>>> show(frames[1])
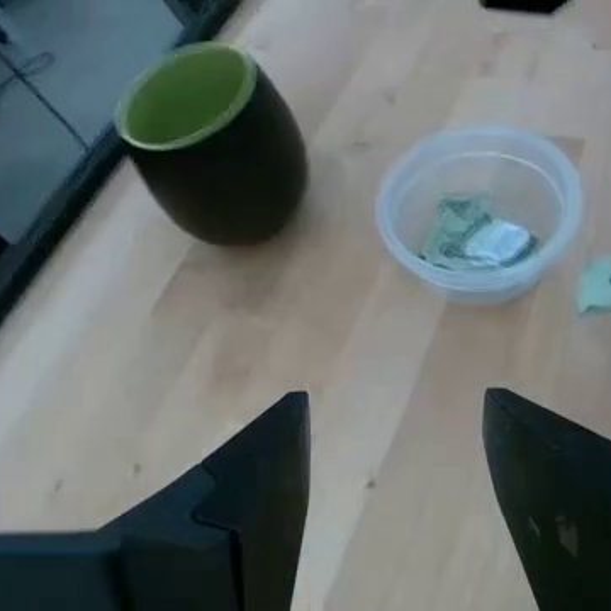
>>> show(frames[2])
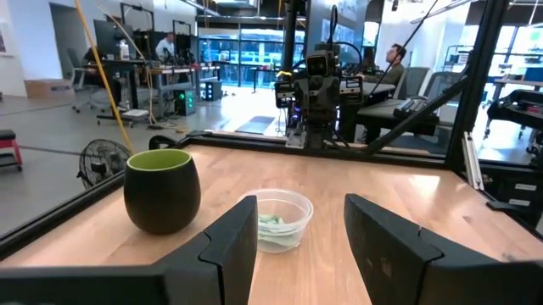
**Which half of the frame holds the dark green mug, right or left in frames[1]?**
Left.

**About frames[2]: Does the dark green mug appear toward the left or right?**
Left.

